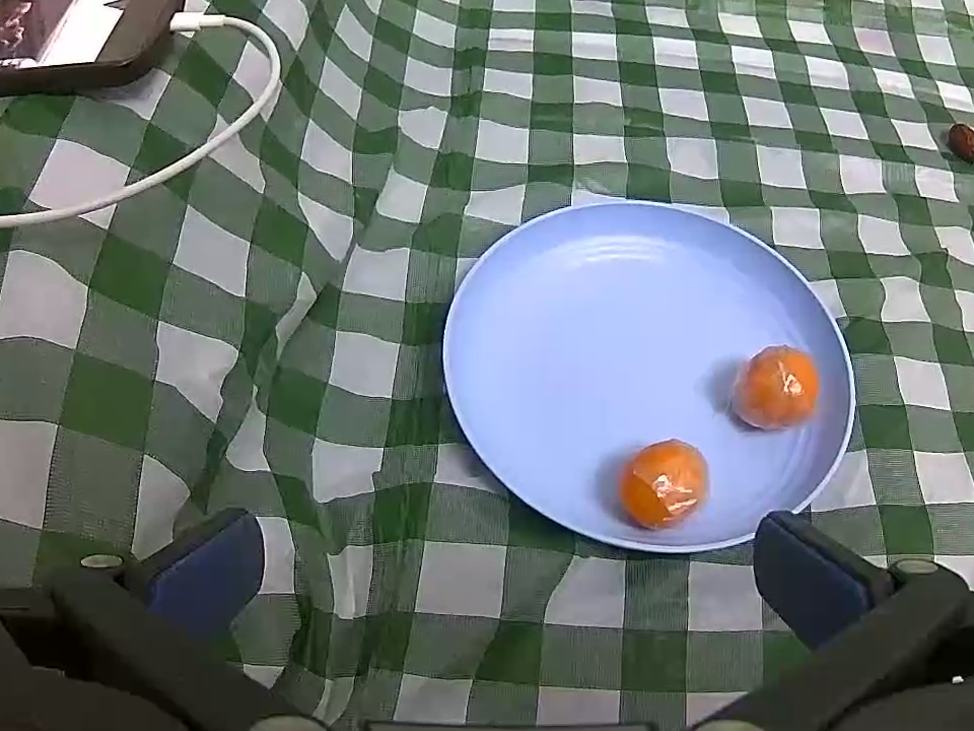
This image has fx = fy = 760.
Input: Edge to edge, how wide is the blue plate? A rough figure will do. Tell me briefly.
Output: The estimated width of the blue plate is 20 cm.
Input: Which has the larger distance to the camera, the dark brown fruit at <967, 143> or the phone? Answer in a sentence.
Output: Given the dark brown fruit at <967, 143> and the phone, the farther one from the lens is the dark brown fruit.
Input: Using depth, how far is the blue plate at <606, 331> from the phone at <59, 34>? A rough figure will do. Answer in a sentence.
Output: The segment joining the blue plate at <606, 331> and the phone at <59, 34> has a length of 30 cm.
